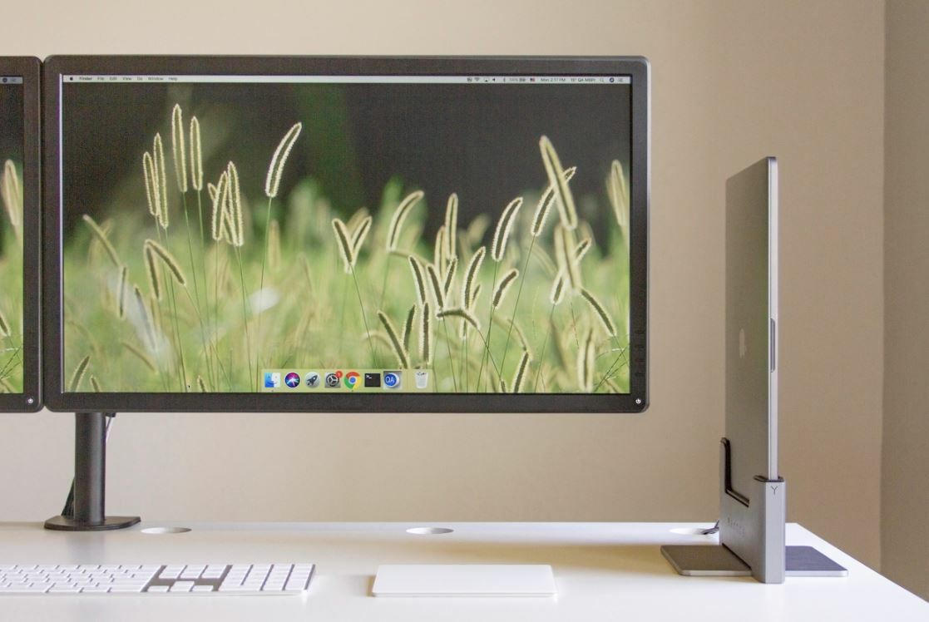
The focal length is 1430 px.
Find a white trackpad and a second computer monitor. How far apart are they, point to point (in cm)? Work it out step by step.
White trackpad: at (463, 580), depth ≈ 129.9 cm
Second computer monitor: at (348, 233), depth ≈ 147.3 cm
Offset in the image plane ≈ 34.7 cm
Depth offset = 147.3 - 129.9 = 17.4 cm
Total distance = √(offset in the image plane² + depth offset²) = √(34.7² + 17.4²) = 38.8 cm
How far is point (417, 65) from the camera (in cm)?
147.6
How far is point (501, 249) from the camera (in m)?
1.47
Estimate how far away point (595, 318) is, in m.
1.47
